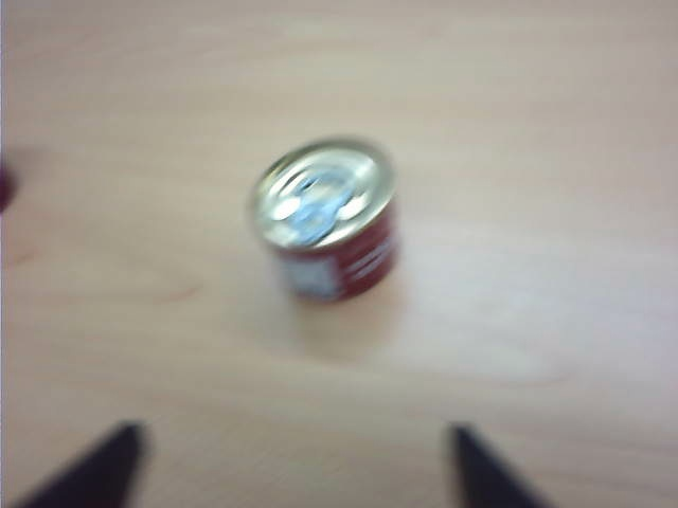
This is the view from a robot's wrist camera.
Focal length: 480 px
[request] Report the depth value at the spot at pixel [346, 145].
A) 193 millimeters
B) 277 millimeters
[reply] A) 193 millimeters
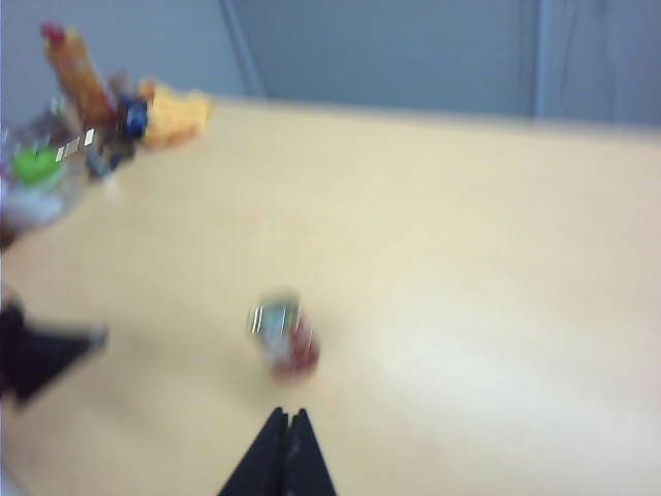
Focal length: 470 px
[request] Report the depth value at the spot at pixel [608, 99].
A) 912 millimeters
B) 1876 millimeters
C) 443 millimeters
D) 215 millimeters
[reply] B) 1876 millimeters
